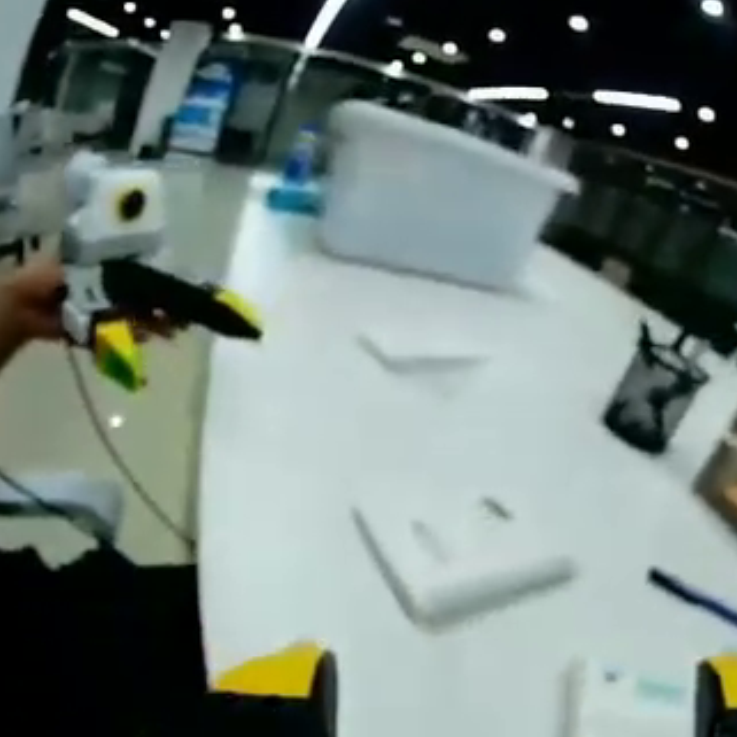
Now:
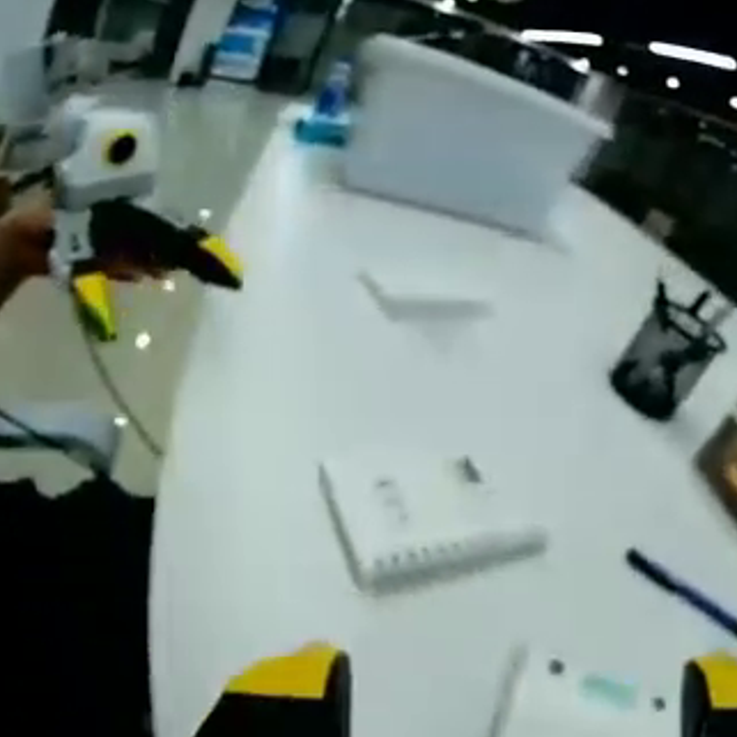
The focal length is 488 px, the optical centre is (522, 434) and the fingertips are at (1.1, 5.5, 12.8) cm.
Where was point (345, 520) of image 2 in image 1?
[389, 560]
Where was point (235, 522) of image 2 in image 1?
[280, 569]
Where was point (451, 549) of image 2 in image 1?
[492, 581]
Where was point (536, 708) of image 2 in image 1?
[600, 717]
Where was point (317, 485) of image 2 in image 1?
[356, 529]
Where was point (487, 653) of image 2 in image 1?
[543, 671]
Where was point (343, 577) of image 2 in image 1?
[396, 613]
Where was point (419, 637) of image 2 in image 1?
[476, 663]
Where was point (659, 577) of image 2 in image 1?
[681, 591]
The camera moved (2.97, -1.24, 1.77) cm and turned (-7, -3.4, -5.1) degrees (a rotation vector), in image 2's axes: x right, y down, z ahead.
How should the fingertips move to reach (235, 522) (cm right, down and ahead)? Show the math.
In image 1: (280, 569)
Lens distortion: too large to triangulate
Depth ≈ 20.2 cm
Right of the camera ≈ -13.7 cm
Down from the camera ≈ 4.2 cm
From the fingertips = (right, down, depth) - fingertips = (-13.7, 4.2, 20.2) - (1.1, 5.5, 12.8) = (-14.8, -1.3, 7.4) cm
If I closed now, would that point be between the fingertips? no
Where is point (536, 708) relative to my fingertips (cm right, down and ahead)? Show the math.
In image 1: (600, 717)
Lens distortion: too large to triangulate
Depth ≈ 18.3 cm
Right of the camera ≈ 0.6 cm
Down from the camera ≈ 11.6 cm
From the fingertips = (right, down, depth) - fingertips = (0.6, 11.6, 18.3) - (1.1, 5.5, 12.8) = (-0.5, 6.1, 5.5) cm
If I closed now, would that point be between the fingertips? no
